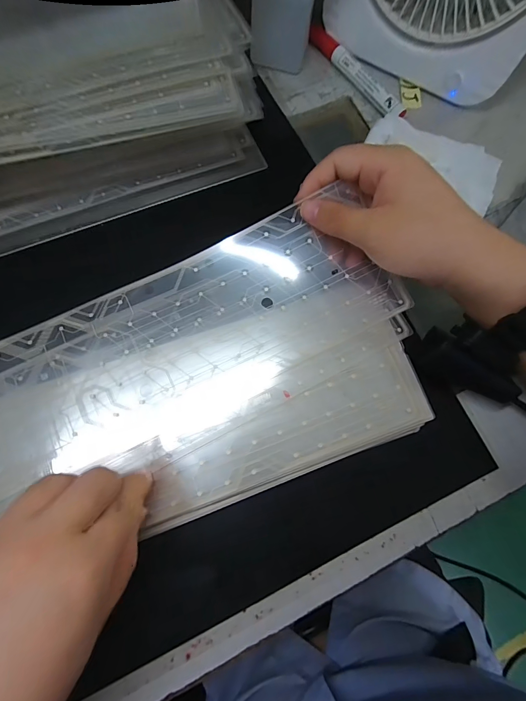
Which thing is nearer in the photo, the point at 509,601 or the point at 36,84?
the point at 36,84

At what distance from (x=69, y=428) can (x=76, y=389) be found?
0.03m

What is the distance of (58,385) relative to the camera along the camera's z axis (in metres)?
0.23

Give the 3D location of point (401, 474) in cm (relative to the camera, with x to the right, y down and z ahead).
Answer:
(10.2, 9.1, 24.7)

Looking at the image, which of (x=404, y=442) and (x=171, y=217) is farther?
(x=171, y=217)

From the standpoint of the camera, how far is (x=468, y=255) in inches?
8.12

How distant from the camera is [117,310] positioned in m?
0.25

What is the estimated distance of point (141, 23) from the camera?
239mm

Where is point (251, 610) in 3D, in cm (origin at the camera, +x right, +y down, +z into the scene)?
(-0.7, 17.2, 22.2)

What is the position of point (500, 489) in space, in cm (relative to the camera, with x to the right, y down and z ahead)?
(17.7, 10.4, 25.1)

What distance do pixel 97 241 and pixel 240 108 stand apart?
396 millimetres

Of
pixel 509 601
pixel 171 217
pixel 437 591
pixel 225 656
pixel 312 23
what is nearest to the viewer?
pixel 225 656

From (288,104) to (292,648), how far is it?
1.789 feet

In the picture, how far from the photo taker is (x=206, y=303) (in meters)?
0.25

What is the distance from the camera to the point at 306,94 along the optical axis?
1.131 feet

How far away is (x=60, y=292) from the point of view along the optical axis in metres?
0.52

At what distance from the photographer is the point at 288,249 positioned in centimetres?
26.2

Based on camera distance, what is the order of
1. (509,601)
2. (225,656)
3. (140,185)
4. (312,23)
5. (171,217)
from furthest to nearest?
1. (509,601)
2. (171,217)
3. (312,23)
4. (140,185)
5. (225,656)

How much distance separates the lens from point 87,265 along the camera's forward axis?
1.801 feet

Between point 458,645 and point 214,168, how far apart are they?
1.800 feet

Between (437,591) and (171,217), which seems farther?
(171,217)

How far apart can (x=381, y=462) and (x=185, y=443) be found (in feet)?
0.47

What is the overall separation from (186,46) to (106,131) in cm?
8.2
